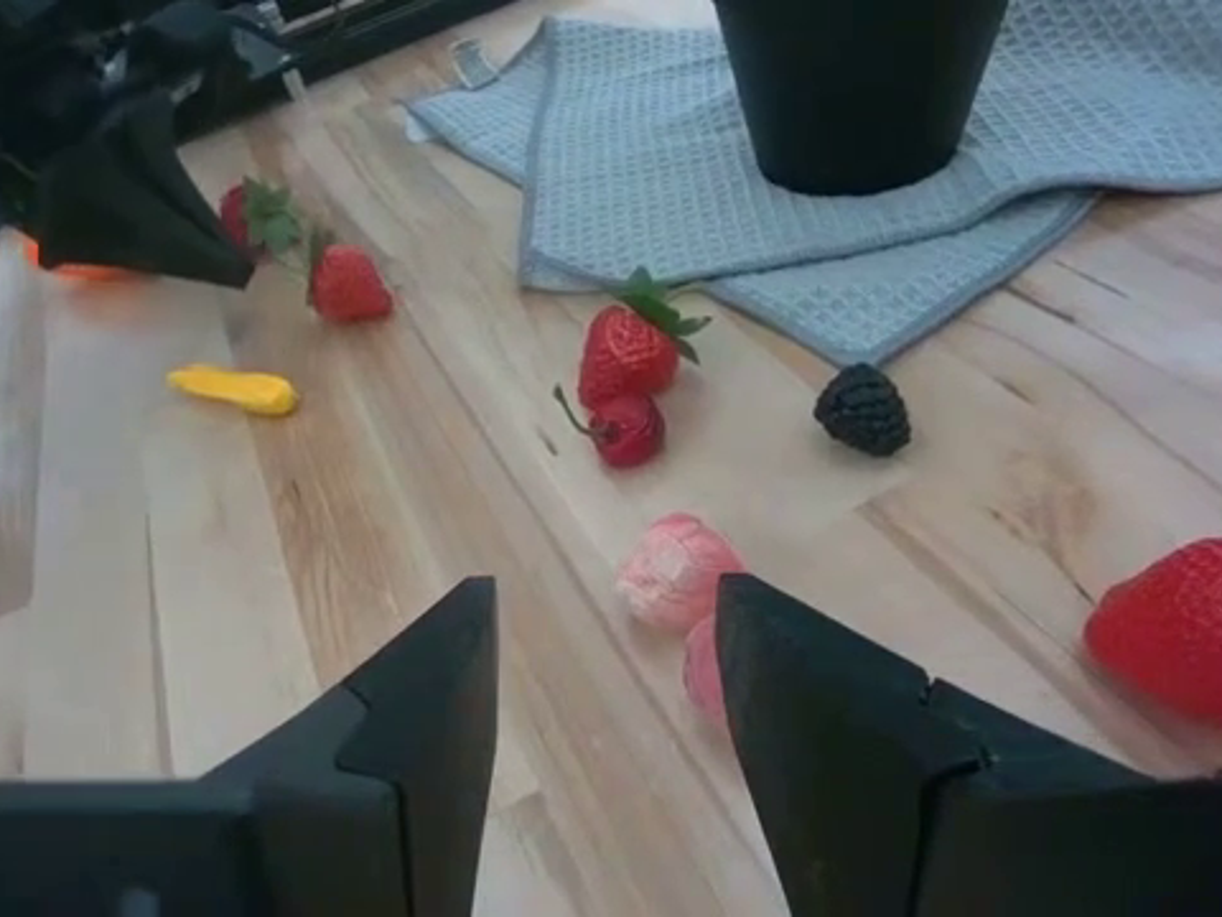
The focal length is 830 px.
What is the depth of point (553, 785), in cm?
19.6
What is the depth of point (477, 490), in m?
0.270
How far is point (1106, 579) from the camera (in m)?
0.199
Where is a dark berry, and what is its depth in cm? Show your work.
Location: (861, 408)
Edges: (832, 379), (900, 447)
Size in the image = sqrt((900 - 832)^2 + (447 - 379)^2) = 96 px
Physical size: about 2.7 cm
Distance from the camera = focal length * physical size / size in the image = 830 * 2.7 / 96 = 23.3 cm
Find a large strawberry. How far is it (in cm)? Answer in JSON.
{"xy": [1215, 632], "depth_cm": 15.9}
